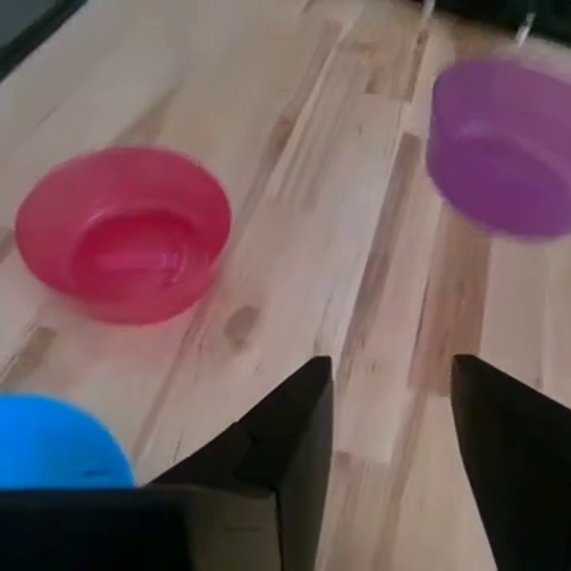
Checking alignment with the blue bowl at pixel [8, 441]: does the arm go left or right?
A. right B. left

B

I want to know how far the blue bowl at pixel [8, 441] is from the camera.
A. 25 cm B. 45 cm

A

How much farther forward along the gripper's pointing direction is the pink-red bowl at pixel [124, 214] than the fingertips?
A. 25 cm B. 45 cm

A

